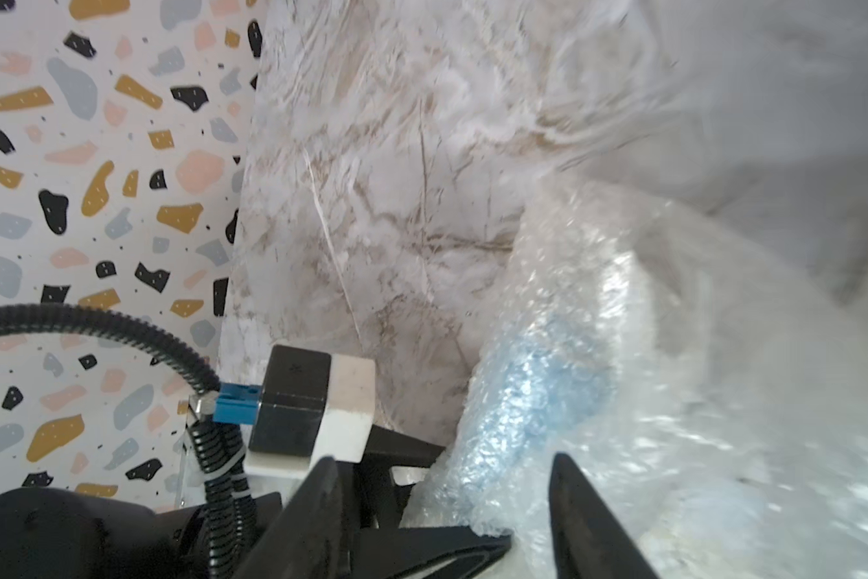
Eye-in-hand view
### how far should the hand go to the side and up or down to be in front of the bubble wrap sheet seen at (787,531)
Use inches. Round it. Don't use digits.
Five inches to the right and three inches down.

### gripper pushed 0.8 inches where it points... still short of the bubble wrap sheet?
Yes.

